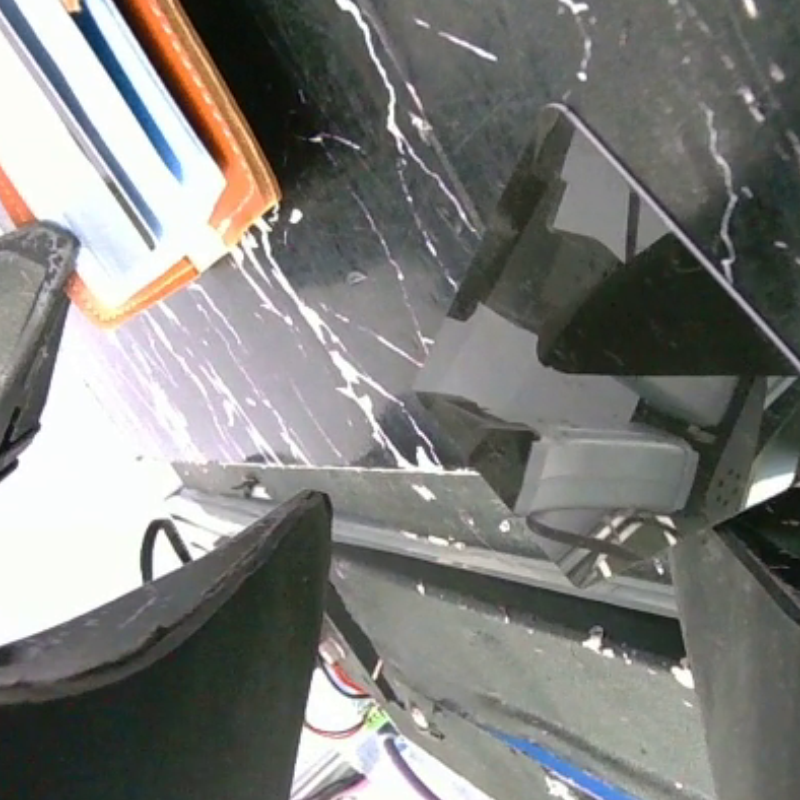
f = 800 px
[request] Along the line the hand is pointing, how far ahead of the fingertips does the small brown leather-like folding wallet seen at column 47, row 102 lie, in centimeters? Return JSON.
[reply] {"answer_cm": 10}
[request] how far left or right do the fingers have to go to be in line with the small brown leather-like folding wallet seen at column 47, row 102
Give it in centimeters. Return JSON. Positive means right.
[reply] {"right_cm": -11}
